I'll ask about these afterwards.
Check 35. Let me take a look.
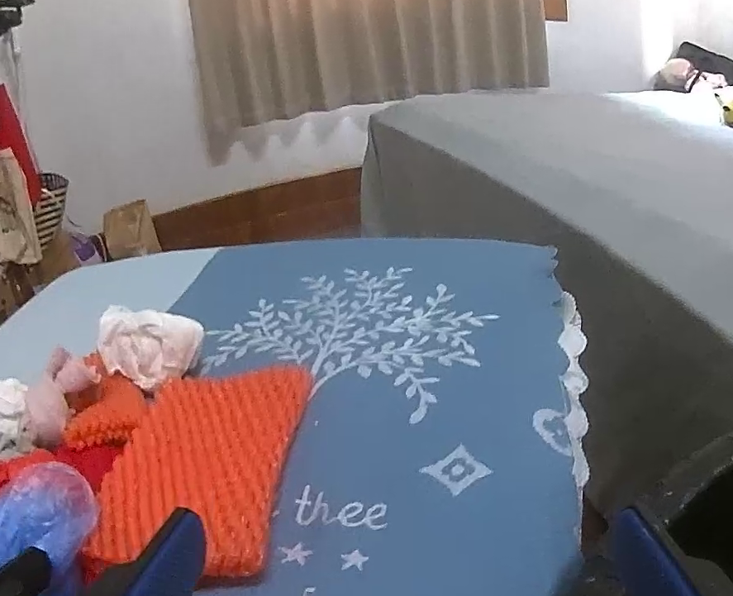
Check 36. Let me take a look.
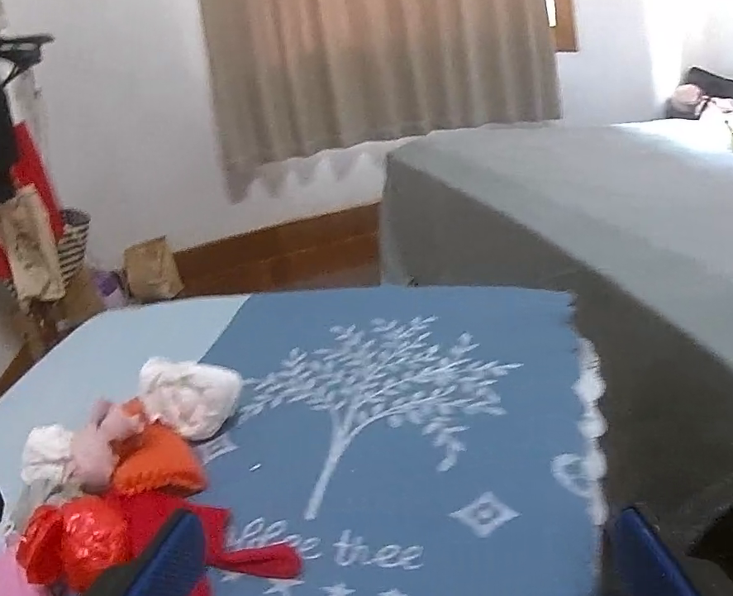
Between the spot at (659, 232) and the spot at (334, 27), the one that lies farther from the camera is the spot at (334, 27).
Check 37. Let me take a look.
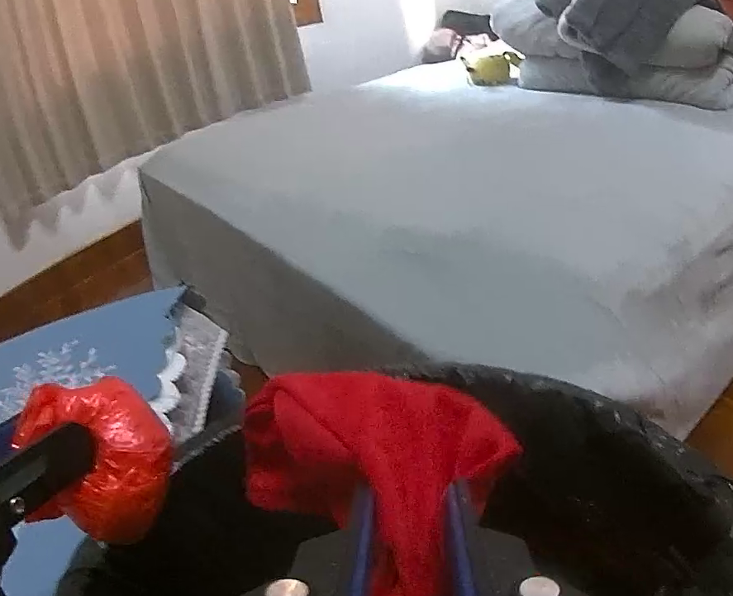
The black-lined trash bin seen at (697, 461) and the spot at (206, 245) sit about 42.1 inches from each other.
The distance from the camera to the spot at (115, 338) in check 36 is 21.3 inches.
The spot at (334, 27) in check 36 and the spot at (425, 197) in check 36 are 40.4 inches apart.
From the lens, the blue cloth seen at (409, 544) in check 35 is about 7.7 inches away.
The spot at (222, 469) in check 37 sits 10.8 inches from the camera.
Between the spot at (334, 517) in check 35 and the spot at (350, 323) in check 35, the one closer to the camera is the spot at (334, 517) in check 35.
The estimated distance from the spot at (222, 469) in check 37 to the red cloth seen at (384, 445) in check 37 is 7.3 inches.
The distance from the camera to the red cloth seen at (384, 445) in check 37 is 4.8 inches.
